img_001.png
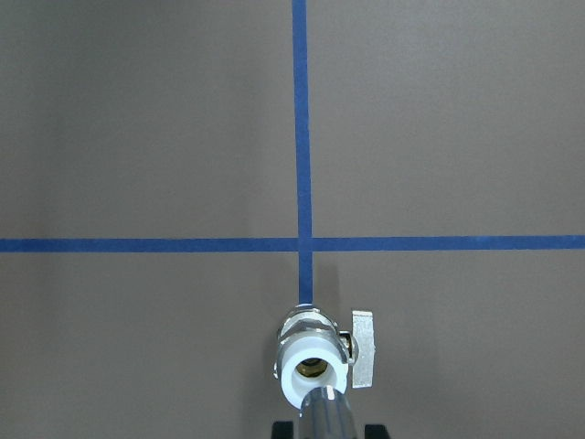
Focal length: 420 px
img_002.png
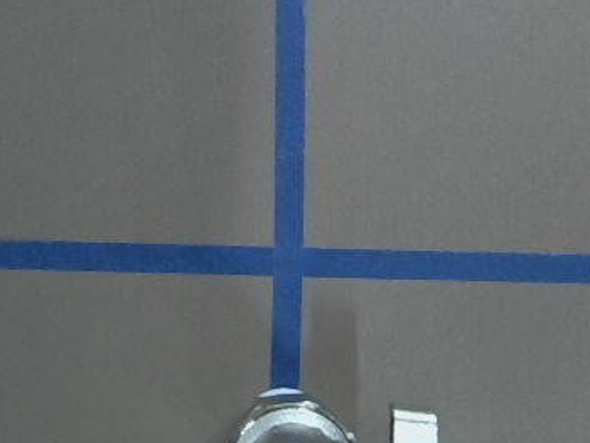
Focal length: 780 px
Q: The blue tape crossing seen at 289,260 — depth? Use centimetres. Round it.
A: approx. 26 cm
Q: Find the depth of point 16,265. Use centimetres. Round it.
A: approx. 26 cm
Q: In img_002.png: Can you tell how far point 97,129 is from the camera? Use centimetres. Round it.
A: approx. 26 cm
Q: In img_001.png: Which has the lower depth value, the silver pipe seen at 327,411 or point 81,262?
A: the silver pipe seen at 327,411
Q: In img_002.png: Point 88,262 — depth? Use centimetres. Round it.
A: approx. 26 cm
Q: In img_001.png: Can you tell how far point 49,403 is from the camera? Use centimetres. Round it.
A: approx. 31 cm
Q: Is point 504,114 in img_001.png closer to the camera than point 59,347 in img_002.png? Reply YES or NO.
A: NO
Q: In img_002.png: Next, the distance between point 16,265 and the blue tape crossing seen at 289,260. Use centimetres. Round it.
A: approx. 9 cm
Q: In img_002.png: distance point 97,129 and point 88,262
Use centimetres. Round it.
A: approx. 5 cm
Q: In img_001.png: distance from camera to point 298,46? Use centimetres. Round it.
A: approx. 30 cm
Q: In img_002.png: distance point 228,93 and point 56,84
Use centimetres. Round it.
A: approx. 6 cm
